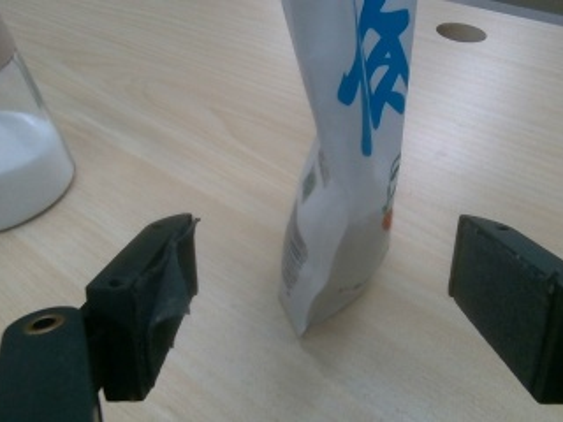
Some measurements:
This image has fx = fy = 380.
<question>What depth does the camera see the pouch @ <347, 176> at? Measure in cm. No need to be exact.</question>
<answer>10 centimeters</answer>
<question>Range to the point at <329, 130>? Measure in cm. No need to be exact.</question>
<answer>10 centimeters</answer>
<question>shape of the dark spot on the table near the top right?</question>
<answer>round, looks oval from this angle</answer>
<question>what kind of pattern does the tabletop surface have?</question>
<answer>light wood grain</answer>
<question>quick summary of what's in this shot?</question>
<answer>A white packet with blue writing stands between two dark gripper fingers on a table, with part of a clear container of white stuff at the left.</answer>
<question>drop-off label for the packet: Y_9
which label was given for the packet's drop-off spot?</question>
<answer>The drop-off label is Y_9.</answer>
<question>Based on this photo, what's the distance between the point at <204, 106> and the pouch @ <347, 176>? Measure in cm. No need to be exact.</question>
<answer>21 centimeters</answer>
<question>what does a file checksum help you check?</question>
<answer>It helps you check that a file hasn't been changed or corrupted.</answer>
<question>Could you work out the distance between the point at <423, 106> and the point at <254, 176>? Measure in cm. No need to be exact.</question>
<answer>14 centimeters</answer>
